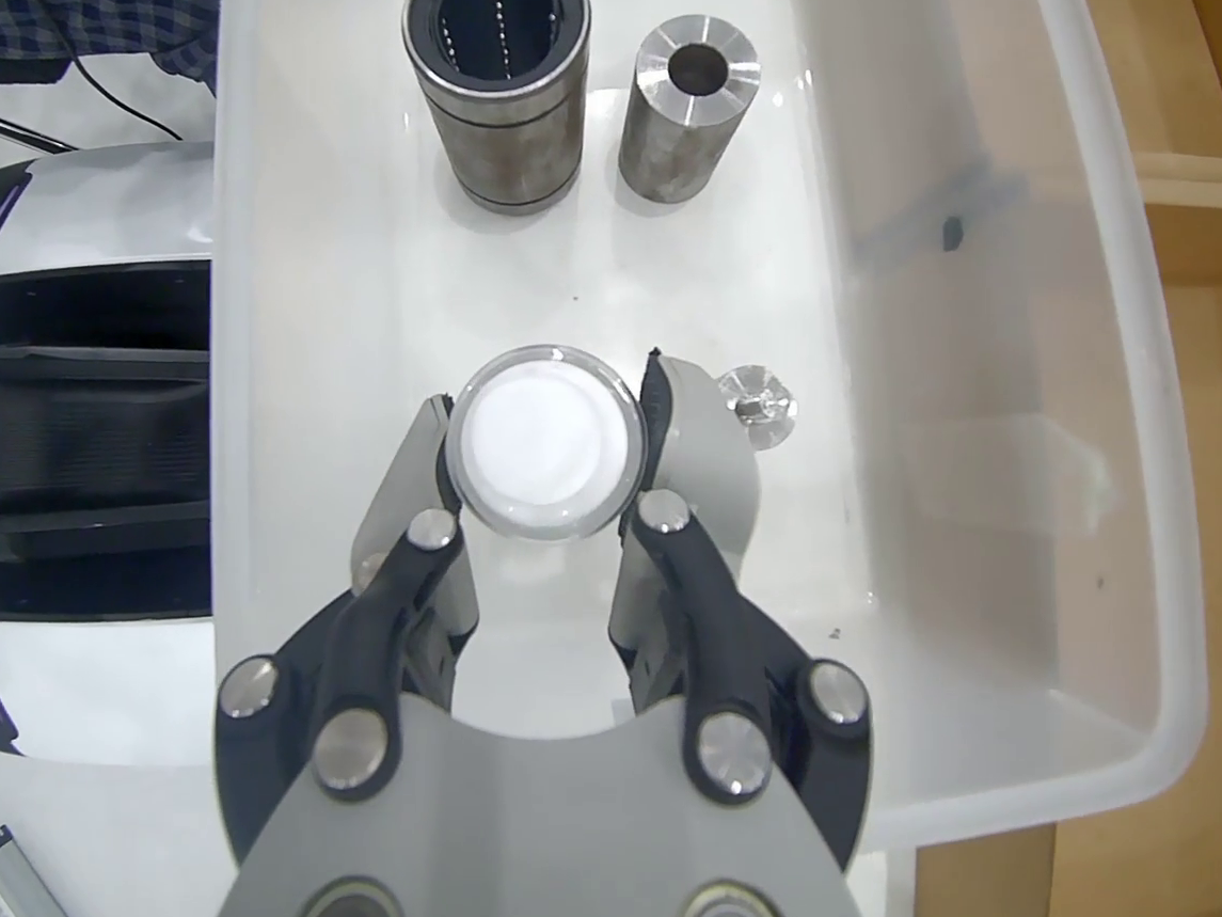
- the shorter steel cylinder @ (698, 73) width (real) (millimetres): 35
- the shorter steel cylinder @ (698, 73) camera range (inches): 6.2
